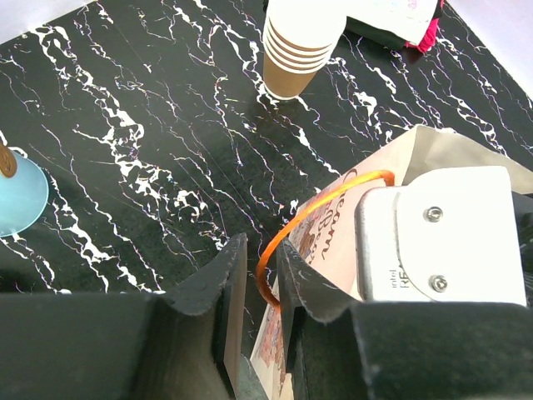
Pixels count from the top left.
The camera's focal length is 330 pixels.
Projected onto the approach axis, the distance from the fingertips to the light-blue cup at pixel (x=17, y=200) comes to 14.7 cm.
